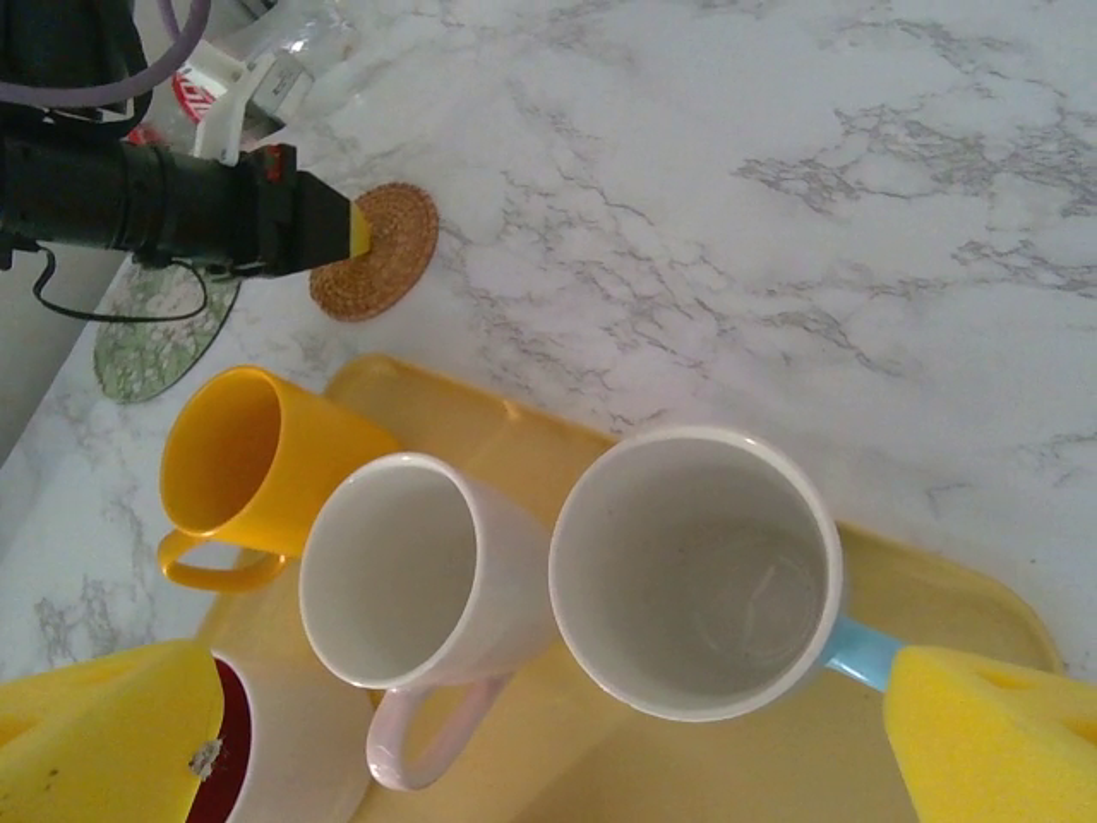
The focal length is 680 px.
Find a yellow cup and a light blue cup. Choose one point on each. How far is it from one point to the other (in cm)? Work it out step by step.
Yellow cup: pixel (257, 453), depth ≈ 34.9 cm
Light blue cup: pixel (698, 582), depth ≈ 27.7 cm
Gap in the image plane ≈ 21.8 cm
Depth gap = 34.9 − 27.7 = 7.2 cm
Distance = √(gap in the image plane² + depth gap²) = √(21.8² + 7.2²) = 23.0 cm
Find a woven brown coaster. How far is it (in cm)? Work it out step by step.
Position in the image: (360, 287)
Edge pixels: (338, 319), (419, 189)
Apparent span = √((419 − 338)² + (319 − 189)²) = 153 px
Physical span ≈ 10.4 cm
Depth = focal length × physical span ÷ apparent span = 680 × 10.4 ÷ 153 = 46.2 cm
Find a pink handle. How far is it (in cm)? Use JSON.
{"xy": [395, 715], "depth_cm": 22.9}
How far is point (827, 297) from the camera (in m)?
0.31
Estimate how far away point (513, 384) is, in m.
0.37
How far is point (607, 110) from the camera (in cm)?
41.0
